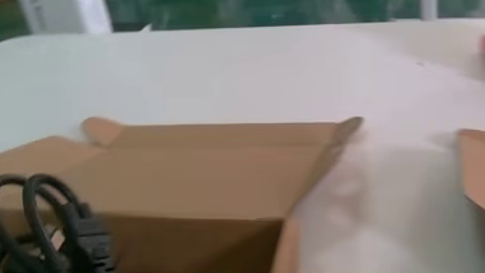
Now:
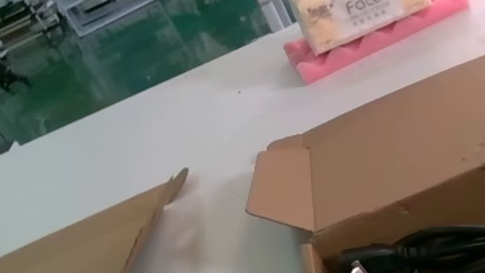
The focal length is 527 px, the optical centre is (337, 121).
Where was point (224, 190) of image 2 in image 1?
[395, 156]
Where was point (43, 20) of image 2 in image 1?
out of view
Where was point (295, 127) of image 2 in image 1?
[484, 123]
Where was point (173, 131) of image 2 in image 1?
[342, 76]
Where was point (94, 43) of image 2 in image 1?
out of view
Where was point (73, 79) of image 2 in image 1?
out of view
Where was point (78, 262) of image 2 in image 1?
[236, 165]
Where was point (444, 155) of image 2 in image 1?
out of view
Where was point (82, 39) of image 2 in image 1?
out of view
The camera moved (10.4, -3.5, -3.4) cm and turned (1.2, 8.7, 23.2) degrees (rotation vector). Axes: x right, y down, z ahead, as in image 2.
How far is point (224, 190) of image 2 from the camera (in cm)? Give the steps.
Match in image 1: (395, 156)
Lens distortion: small
Corrected for the turn = (395, 156) rotated by (-1.2, -8.7, -23.2) degrees = (328, 157)
Shift in x = 328 - 224 = 104 px
Pixels from centre = 328 - 337 = -9 px
Depth = (focal length * move right - pixels from centre * move ahead) / shift = (527 * 10.4 - (-9) * (-3.4)) / 104 = (5480.8 - 30.6) / 104 = 5450.2 / 104 = 52.4 cm
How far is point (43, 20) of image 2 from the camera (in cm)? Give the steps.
Match in image 1: out of view, so can't triangulate
Estimated depth ≈ 580.3 cm
